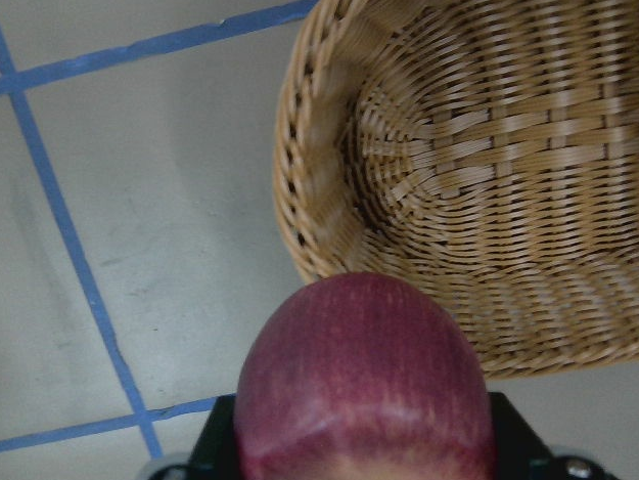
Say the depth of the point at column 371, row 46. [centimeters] Around 25.6 centimeters.
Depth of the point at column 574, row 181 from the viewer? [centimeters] Around 28.8 centimeters.
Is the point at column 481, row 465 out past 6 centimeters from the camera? Yep.
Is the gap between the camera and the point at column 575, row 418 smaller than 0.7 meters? Yep.
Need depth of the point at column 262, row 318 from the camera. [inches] Around 12.7 inches.
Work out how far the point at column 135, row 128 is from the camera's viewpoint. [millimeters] Around 285 millimeters.
